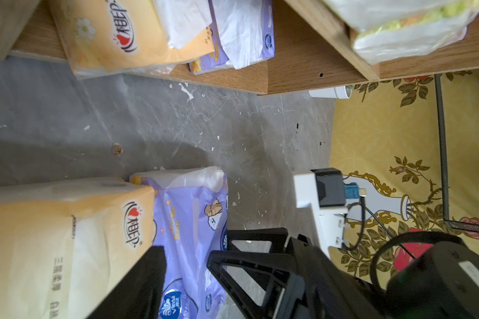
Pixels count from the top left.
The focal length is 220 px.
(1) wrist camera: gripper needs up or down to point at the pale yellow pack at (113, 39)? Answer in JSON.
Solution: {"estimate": "up"}
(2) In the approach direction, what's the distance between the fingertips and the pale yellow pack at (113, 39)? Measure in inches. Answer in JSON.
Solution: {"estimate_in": 2.9}
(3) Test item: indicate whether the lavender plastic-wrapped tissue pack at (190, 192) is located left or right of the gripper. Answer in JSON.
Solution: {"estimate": "left"}
